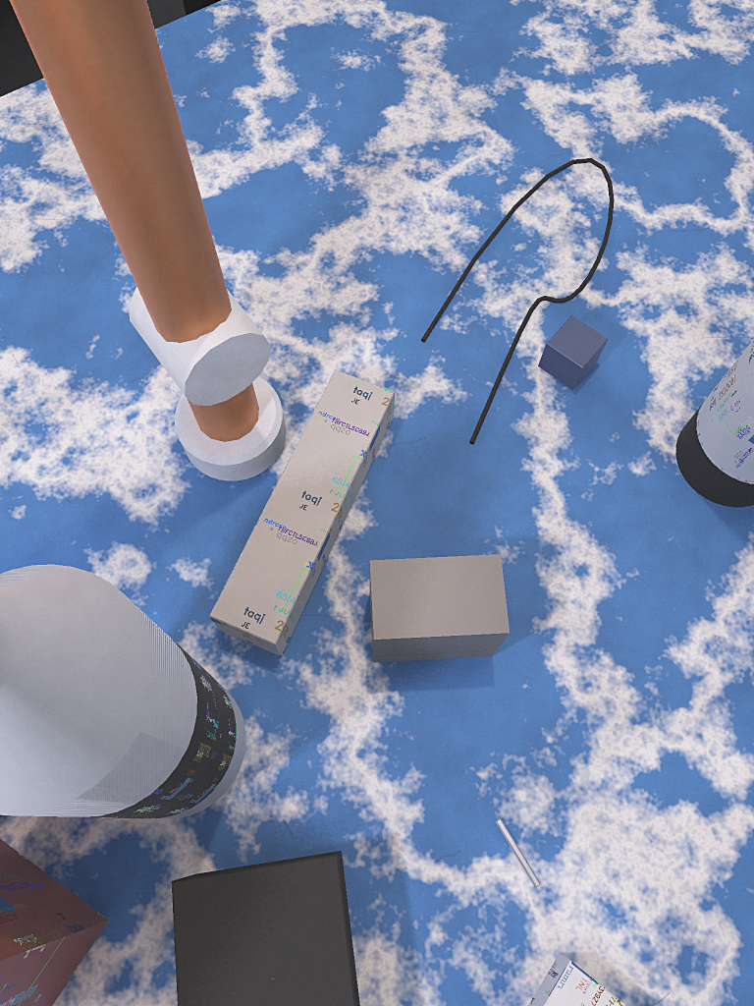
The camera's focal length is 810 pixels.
Question: Tell me how far into the scene the block at pixel (437,607) sits, measured from the camera.
A: 46.6 cm B: 83.1 cm
Answer: A

Question: Tell me how far into the scene the cube at pixel (571,352) sits, measured from the camera.
A: 35.4 cm B: 57.4 cm
Answer: B

Question: Tell me how far into the scene the box at pixel (304,514) sits, measured from the camera.
A: 21.7 cm B: 80.6 cm C: 52.0 cm D: 33.6 cm
Answer: C

Question: Tell me how far into the scene point (265,942) sits, measured from the camera.
A: 40.6 cm B: 61.6 cm
Answer: A

Question: Tell me how far into the scene point (139,632) sits, measured from the camera.
A: 15.9 cm B: 29.1 cm C: 53.4 cm D: 8.7 cm
Answer: B

Question: Tell me how far into the scene point (679,793) sits, measured from the camera.
A: 24.9 cm B: 99.0 cm C: 49.6 cm
Answer: C

Question: Tell me the distance from the viewpoint to point (366,964).
A: 98.4 cm B: 46.1 cm
Answer: B

